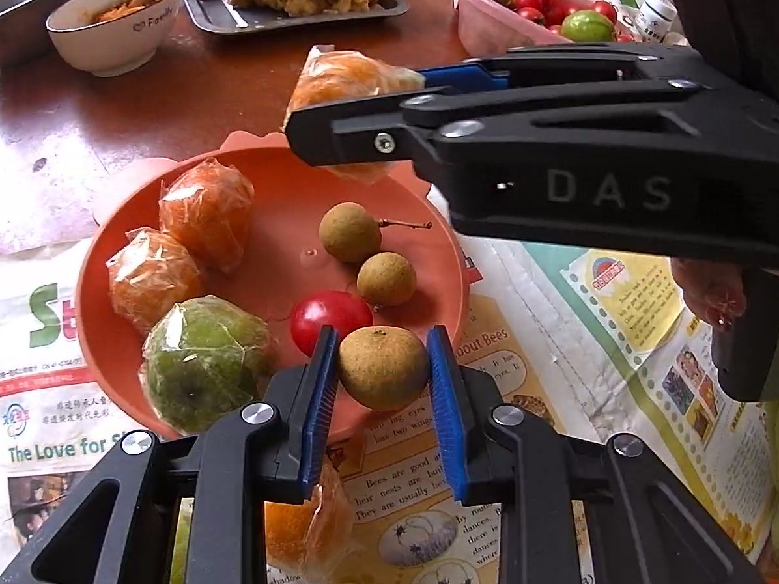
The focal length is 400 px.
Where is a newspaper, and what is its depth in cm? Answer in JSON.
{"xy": [603, 361], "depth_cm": 17.6}
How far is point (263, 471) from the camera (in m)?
0.065
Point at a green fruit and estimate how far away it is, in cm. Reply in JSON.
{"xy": [585, 26], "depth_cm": 26.2}
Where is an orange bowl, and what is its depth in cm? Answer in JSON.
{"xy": [284, 264], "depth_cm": 17.4}
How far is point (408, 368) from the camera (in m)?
0.106
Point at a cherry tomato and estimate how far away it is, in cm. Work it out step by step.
Position in the image: (335, 308)
Opposite edges: (291, 335), (362, 299)
Apparent size = √((362 - 291)² + (335 - 299)²) = 80 px
Real size ≈ 2.9 cm
Distance = focal length × real size / apparent size = 400 × 2.9 / 80 = 14.5 cm
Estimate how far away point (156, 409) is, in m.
0.097
